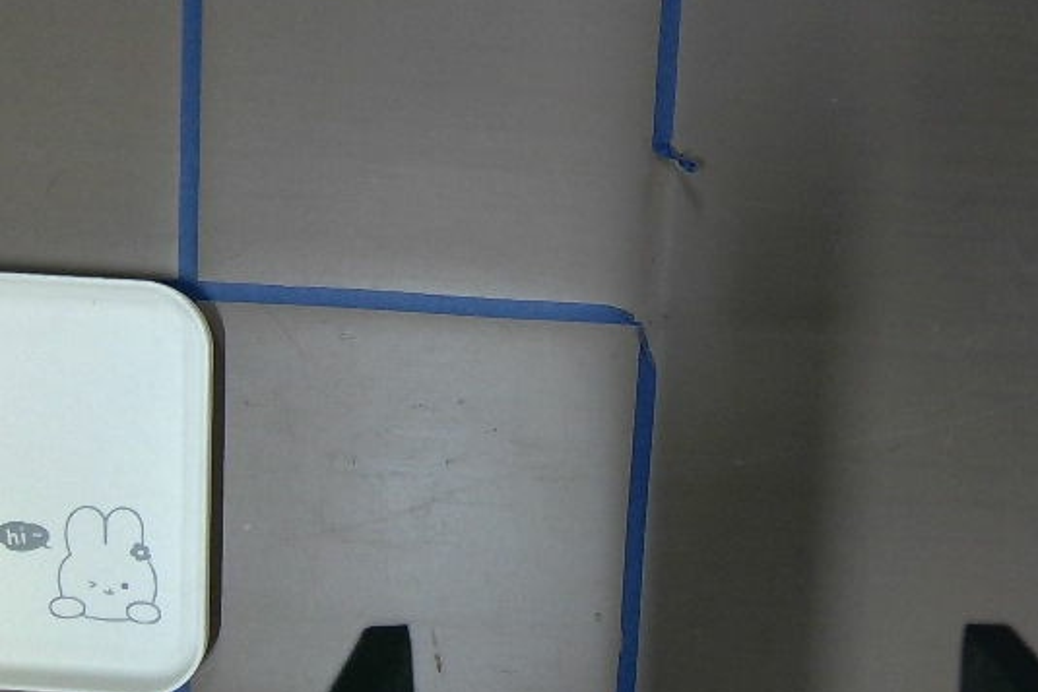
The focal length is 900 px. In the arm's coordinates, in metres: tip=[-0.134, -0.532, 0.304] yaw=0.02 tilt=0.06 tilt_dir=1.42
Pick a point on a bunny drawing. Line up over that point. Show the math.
Bunny drawing: at (105, 576)
Going straight down, the gripper lands at: (648, 398)
Offset right in the image ≈ -0.293 m
Offset up in the image ≈ -0.089 m
Image right, in the arm's axes = (cos(yaw), sin(yaw)) = (cos(0.02), sin(0.02)) = (1.000, 0.020)
Image up, in the arm's axes = (-sin(yaw), cos(yaw)) = (-0.020, 1.000)
Move = offset right × image right + offset up × image up = -0.293 × (1.000, 0.020) + (-0.089) × (-0.020, 1.000) = (-0.291, -0.095) m
New position = tip + move = (-0.134, -0.532) + (-0.291, -0.095) = (-0.425, -0.627) m
Length of the move = √((-0.291)² + (-0.095)²) = 0.306 m
Lined up to begin with (within 0.02 m)? 0.306 ≥ 0.02, so no
